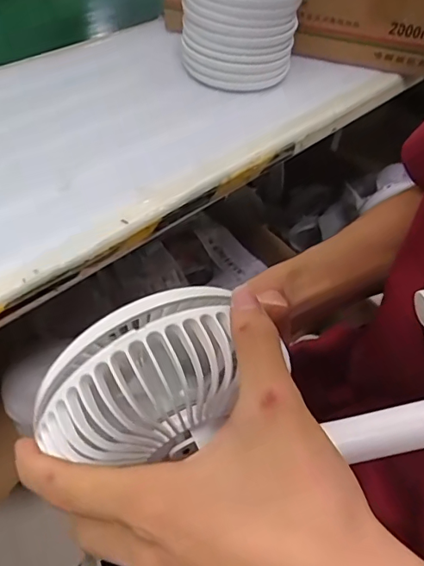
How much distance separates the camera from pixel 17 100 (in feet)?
1.765

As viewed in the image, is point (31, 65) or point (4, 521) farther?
point (4, 521)

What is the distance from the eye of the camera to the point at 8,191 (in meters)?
0.436

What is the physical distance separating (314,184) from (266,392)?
126.4 cm

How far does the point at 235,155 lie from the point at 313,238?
0.789 metres

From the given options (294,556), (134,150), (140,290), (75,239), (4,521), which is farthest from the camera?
(4,521)

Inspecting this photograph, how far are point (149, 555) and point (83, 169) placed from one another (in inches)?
14.56

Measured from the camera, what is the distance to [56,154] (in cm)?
47.7

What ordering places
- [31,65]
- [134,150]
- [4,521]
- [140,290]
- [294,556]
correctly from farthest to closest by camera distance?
[4,521]
[140,290]
[31,65]
[134,150]
[294,556]

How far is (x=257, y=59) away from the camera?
0.552m

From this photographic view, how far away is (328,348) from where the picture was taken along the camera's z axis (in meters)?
0.489

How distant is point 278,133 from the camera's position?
0.523m

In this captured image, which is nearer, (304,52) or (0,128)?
(0,128)

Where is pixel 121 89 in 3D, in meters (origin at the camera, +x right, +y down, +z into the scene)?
(-0.107, -0.227, 0.560)

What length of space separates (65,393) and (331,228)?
1.014 m

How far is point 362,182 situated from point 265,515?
3.593 ft

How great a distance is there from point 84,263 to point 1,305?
0.073 metres

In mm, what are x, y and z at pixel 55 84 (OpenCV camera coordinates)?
(-185, -234, 563)

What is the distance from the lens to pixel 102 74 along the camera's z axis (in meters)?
0.578

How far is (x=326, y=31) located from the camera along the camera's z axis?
617mm

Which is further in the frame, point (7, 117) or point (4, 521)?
point (4, 521)

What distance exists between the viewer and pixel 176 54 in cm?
61.5

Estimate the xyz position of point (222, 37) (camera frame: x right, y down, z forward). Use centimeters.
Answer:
(1.2, -26.8, 52.1)
